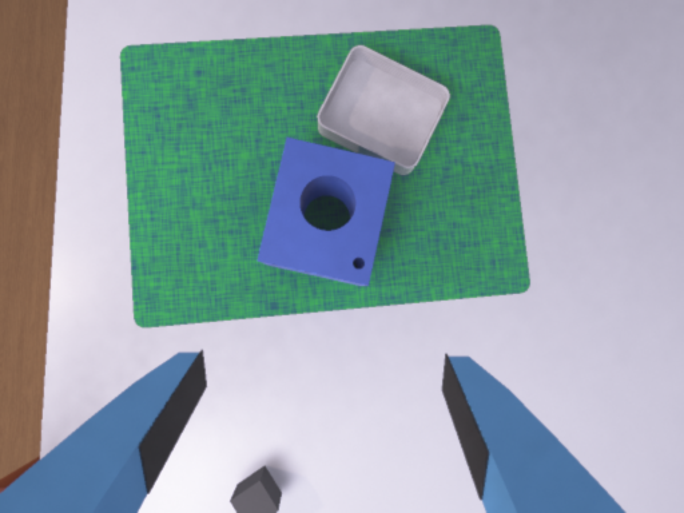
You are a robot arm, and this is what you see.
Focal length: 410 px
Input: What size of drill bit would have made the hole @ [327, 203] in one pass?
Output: 4 cm
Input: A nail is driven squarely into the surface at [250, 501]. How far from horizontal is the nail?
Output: 90 deg
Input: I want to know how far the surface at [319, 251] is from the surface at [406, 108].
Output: 18 cm
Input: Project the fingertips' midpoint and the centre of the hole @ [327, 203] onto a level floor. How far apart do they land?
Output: 9 cm
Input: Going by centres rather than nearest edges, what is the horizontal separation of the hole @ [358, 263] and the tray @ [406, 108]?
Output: 15 cm
